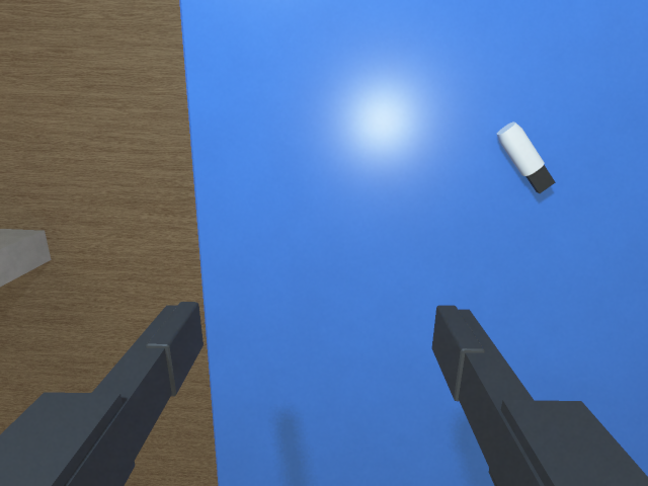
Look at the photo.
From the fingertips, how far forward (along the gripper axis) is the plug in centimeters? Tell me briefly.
Approx. 12.1 cm.
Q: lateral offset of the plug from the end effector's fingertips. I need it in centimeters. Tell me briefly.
Roughly 14.3 cm right.
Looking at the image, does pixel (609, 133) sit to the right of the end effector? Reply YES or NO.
YES
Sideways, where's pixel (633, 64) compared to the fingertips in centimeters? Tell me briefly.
Maybe 21.2 cm right.
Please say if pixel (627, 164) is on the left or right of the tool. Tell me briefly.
Right.
